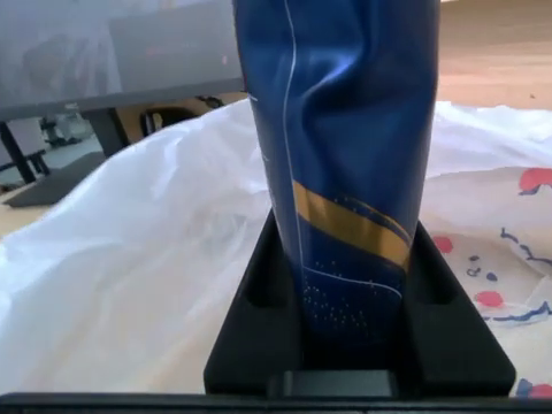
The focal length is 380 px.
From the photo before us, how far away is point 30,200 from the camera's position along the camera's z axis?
54.1 centimetres

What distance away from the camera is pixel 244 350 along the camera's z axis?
0.234ft

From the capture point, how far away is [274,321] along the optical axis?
77 millimetres

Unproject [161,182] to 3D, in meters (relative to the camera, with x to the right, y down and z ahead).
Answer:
(-0.042, -0.009, 0.145)

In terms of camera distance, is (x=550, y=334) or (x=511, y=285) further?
(x=511, y=285)

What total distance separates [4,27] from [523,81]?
2.128ft

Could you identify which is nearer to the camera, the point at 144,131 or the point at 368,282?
the point at 368,282

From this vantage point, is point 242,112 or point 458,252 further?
point 458,252

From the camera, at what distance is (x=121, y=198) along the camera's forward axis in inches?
5.21

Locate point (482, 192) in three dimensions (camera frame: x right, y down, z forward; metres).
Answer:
(0.148, -0.010, 0.258)

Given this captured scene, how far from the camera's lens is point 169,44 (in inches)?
17.95

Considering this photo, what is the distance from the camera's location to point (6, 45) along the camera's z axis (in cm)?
53.1

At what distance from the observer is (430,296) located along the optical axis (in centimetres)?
8.3

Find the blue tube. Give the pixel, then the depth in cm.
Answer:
[339, 173], 6.1 cm

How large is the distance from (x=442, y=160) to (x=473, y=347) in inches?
8.13

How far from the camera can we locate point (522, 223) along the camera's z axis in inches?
9.51

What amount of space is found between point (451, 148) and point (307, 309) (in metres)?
0.21

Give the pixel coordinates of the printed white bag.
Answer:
(140,265)

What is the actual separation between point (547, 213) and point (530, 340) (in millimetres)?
90
